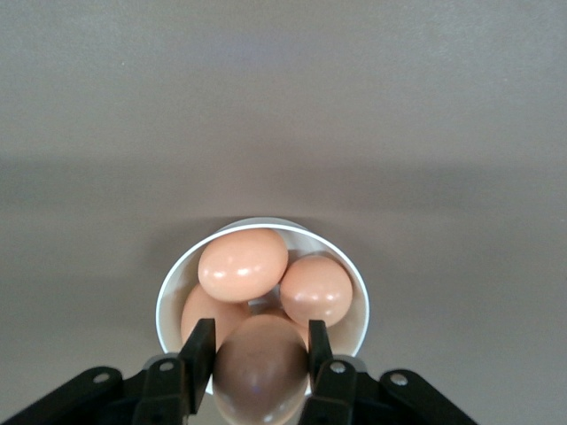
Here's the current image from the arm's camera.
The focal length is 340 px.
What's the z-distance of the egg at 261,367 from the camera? 5.5 inches
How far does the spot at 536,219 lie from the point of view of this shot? 9.3 inches
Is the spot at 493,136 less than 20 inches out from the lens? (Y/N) Y
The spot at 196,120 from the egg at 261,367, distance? 5.4 inches
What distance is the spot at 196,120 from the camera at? 7.8 inches
